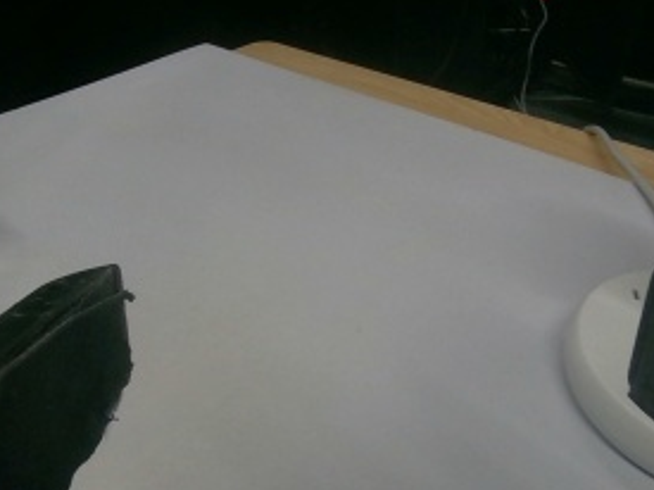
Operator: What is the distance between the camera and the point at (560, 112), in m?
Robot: 1.807 m.
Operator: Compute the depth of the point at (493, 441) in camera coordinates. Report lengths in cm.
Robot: 23.2 cm.
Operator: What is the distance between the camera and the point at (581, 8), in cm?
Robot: 173.9 cm.
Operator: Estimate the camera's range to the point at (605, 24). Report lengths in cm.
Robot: 172.8 cm.
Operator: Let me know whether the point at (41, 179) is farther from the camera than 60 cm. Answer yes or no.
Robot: No.
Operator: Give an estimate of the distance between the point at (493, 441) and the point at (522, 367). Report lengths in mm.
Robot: 47 mm.
